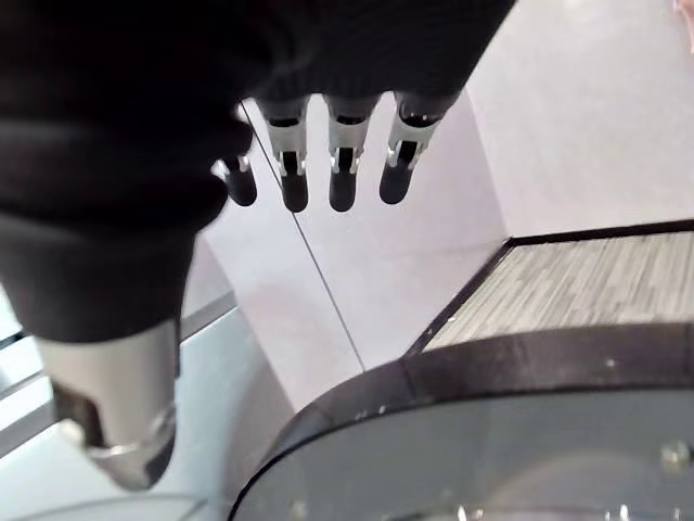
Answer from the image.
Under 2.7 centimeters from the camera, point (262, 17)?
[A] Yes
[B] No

B

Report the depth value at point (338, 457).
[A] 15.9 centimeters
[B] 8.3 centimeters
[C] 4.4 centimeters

B

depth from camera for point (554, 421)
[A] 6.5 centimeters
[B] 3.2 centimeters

A

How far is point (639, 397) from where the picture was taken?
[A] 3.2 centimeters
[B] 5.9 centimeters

B

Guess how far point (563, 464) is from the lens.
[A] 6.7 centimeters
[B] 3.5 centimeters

A

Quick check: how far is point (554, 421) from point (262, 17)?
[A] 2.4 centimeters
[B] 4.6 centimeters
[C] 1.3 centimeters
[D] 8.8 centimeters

D

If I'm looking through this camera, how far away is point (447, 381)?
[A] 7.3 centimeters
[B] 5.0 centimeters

A

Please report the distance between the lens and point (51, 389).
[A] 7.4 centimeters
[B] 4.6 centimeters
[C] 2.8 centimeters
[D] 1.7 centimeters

A

